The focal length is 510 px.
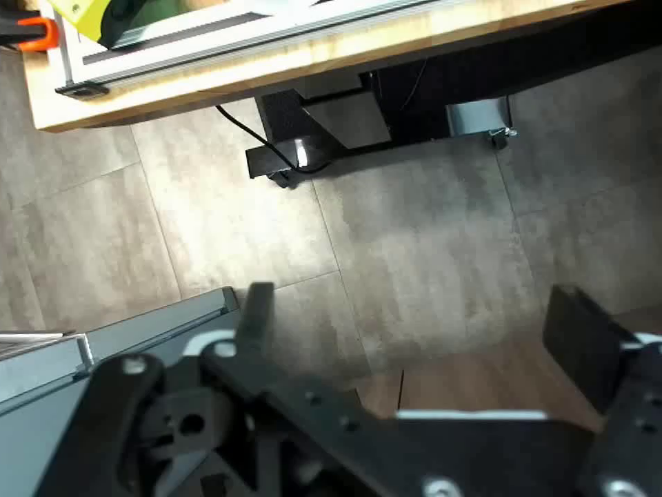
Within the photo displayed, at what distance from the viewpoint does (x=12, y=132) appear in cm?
146.8

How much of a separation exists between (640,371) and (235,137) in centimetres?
132.5

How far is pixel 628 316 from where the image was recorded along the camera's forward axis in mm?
1131

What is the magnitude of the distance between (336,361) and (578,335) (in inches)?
48.61

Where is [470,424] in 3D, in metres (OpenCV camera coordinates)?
(0.026, 0.033, 0.096)

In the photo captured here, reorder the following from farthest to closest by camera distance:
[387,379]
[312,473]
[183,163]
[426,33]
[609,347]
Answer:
[183,163], [387,379], [426,33], [609,347], [312,473]

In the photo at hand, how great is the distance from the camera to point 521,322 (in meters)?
1.275

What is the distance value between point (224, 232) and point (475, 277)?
0.669 meters

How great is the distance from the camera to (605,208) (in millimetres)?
1235

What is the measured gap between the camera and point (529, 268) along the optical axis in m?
1.271

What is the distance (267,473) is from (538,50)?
52.19 inches

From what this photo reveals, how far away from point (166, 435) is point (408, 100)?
1.248 meters

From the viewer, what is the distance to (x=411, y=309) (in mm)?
1308

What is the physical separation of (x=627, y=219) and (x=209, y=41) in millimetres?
1122

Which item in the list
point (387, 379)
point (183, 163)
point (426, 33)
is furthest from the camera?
point (183, 163)

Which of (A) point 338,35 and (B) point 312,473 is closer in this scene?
(B) point 312,473

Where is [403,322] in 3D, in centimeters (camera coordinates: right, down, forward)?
(18.5, 19.2, 131.2)

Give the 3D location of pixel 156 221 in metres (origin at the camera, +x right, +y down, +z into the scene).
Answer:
(-0.489, -0.076, 1.403)

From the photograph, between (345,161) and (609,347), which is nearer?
(609,347)

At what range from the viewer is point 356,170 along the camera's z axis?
130.7 cm

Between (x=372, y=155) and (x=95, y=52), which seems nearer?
(x=95, y=52)

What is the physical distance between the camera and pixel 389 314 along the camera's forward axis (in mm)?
1316

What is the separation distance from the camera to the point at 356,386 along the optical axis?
120.4 cm
